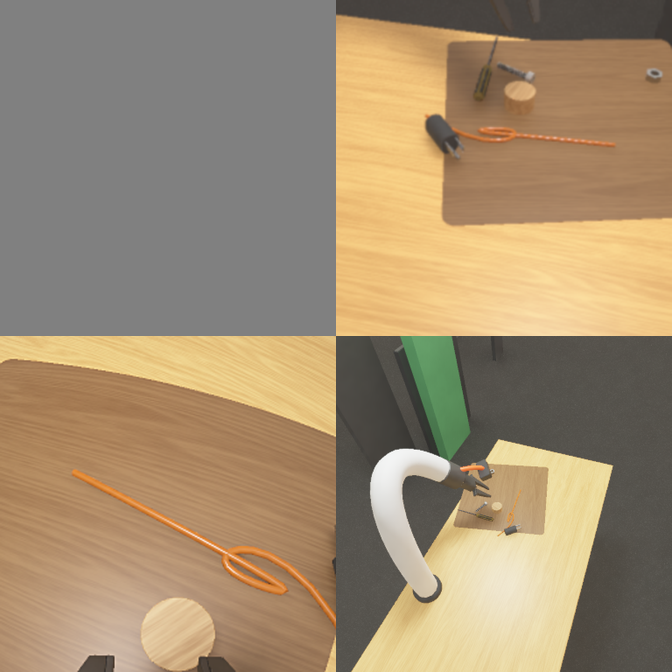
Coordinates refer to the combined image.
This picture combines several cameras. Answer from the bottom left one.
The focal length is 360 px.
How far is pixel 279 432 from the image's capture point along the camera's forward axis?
0.853 feet

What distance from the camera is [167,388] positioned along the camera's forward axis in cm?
28.0

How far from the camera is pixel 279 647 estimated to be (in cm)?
19.0

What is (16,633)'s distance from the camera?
0.635ft

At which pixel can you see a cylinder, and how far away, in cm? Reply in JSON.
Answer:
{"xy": [177, 634], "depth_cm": 17.2}

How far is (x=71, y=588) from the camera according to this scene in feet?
0.68
